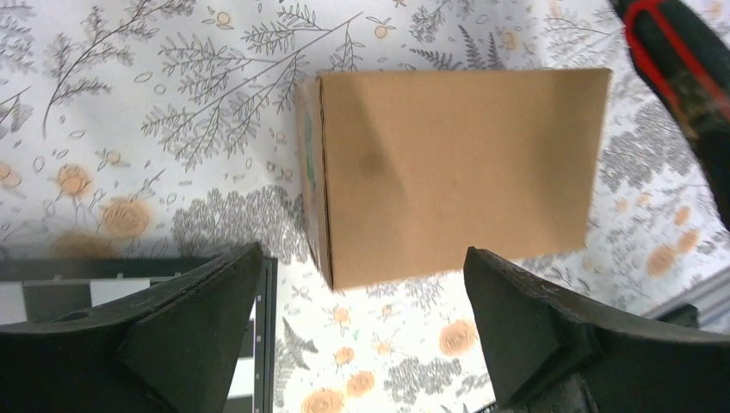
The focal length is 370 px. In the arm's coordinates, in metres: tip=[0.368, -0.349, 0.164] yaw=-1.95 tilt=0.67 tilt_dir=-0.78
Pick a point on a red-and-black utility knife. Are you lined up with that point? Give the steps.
Red-and-black utility knife: at (680, 53)
Spot straight below the gripper: (334, 221)
Gap right in the picture ≈ 0.161 m
Gap up in the picture ≈ 0.083 m
Picture right, in the arm's axes = (cos(yaw), sin(yaw)) = (cos(-1.95), sin(-1.95)) = (-0.370, -0.929)
Picture up, in the arm's axes = (-sin(yaw), cos(yaw)) = (0.929, -0.370)
Move = gap right * picture right + gap up * picture up = 0.161 * (-0.370, -0.929) + 0.083 * (0.929, -0.370) = (0.018, -0.180) m
Target = tip + move = (0.368, -0.349) + (0.018, -0.180) = (0.386, -0.529) m
Length of the move = sqrt(0.018^2 + (-0.180)^2) = 0.181 m
Lined up (within 0.02 m)? 0.181 >= 0.02, so no
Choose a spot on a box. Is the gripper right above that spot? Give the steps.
Box: at (449, 155)
Spot straight below the gripper: (334, 221)
Gap right in the picture ≈ 0.065 m
Gap up in the picture ≈ 0.032 m
Picture right, in the arm's axes = (cos(yaw), sin(yaw)) = (cos(-1.95), sin(-1.95)) = (-0.370, -0.929)
Picture up, in the arm's axes = (-sin(yaw), cos(yaw)) = (0.929, -0.370)
Move = gap right * picture right + gap up * picture up = 0.065 * (-0.370, -0.929) + 0.032 * (0.929, -0.370) = (0.006, -0.072) m
Target = tip + move = (0.368, -0.349) + (0.006, -0.072) = (0.374, -0.421) m
Length of the move = sqrt(0.006^2 + (-0.072)^2) = 0.072 m
Lined up (within 0.02 m)? 0.072 >= 0.02, so no
